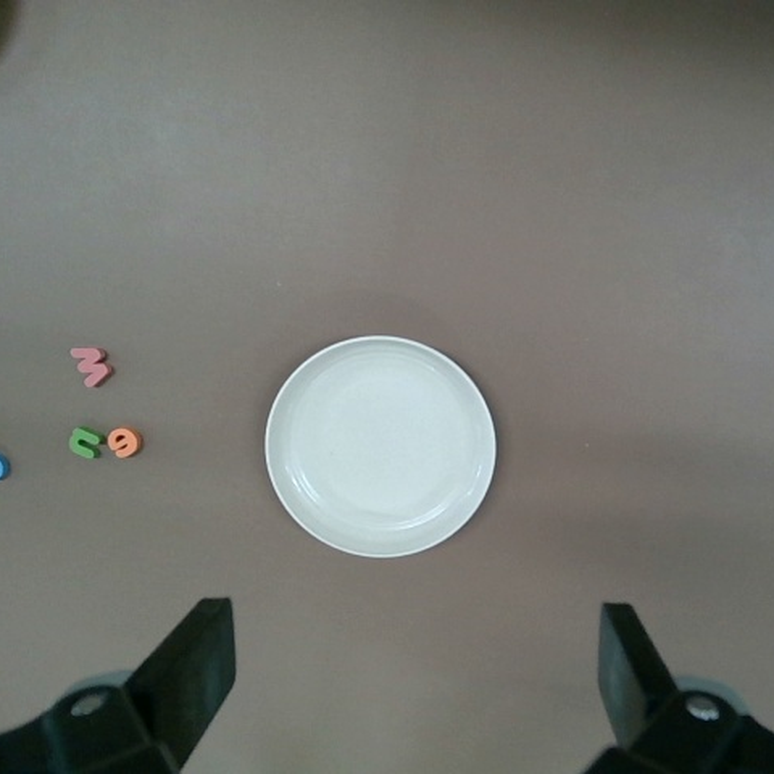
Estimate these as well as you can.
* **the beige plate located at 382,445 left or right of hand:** Left.
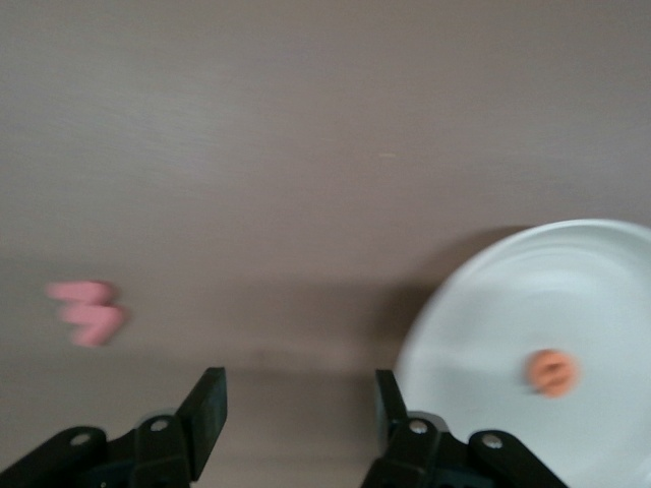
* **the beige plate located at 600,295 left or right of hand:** Right.
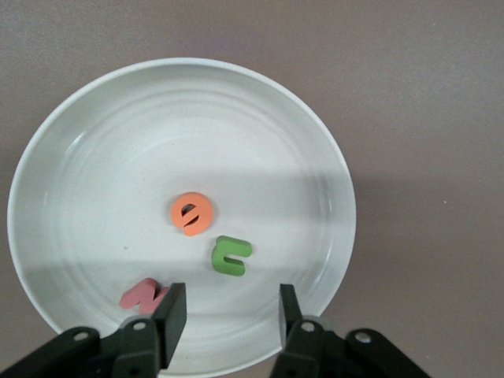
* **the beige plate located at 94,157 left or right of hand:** Left.
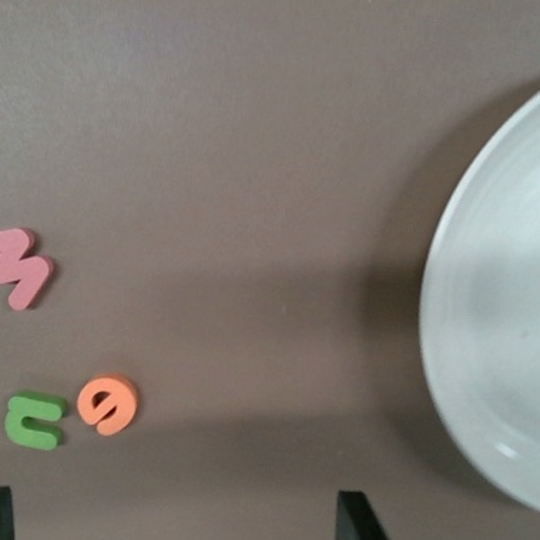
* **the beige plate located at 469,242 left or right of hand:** Right.
